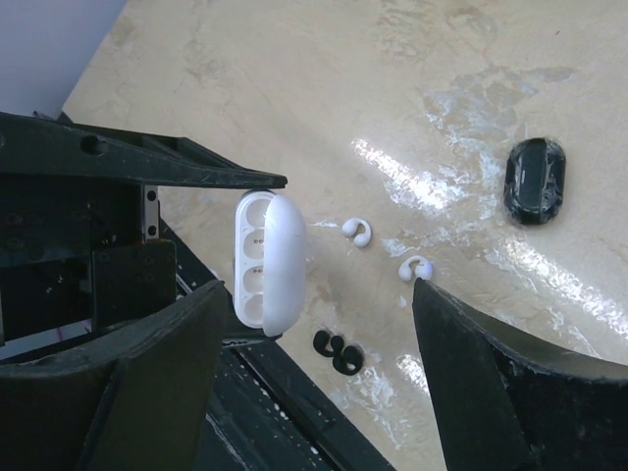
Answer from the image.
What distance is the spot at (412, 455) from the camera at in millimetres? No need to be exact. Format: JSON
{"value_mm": 304}
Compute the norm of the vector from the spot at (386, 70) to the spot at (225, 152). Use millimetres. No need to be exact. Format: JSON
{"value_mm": 193}
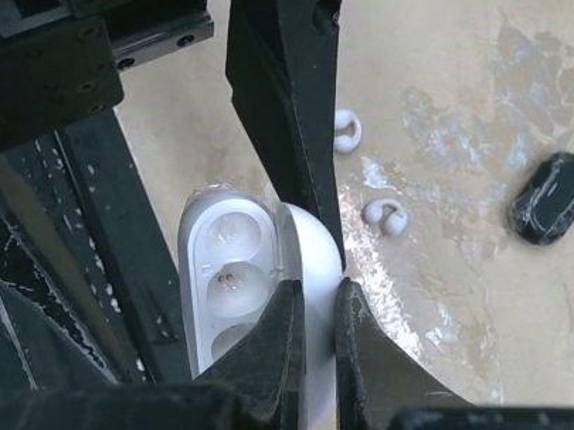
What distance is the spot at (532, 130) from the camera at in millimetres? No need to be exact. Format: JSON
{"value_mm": 372}
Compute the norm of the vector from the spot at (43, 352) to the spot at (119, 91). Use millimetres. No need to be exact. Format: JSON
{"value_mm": 231}
